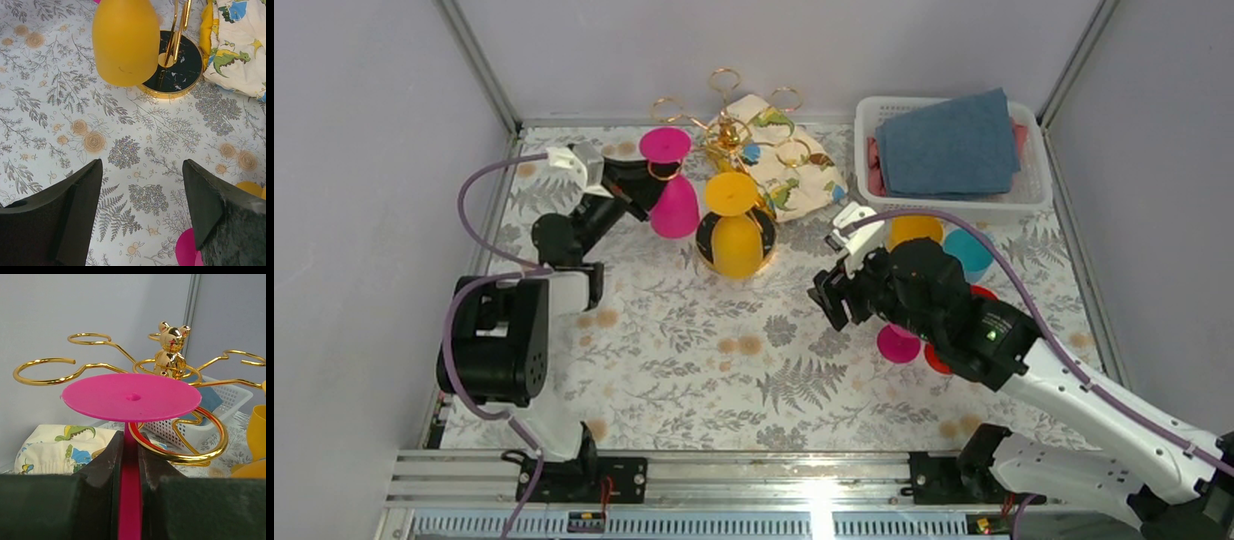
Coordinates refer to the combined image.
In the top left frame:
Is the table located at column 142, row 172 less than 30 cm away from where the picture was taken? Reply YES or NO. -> NO
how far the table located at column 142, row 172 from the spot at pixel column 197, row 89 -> about 20.3 cm
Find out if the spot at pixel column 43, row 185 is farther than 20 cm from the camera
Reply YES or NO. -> YES
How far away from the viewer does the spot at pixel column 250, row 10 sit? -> about 43.6 cm
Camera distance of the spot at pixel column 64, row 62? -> about 45.1 cm
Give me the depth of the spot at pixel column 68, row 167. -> about 38.5 cm
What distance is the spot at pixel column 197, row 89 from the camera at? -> about 44.0 cm
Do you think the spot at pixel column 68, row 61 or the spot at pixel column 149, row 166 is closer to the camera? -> the spot at pixel column 149, row 166
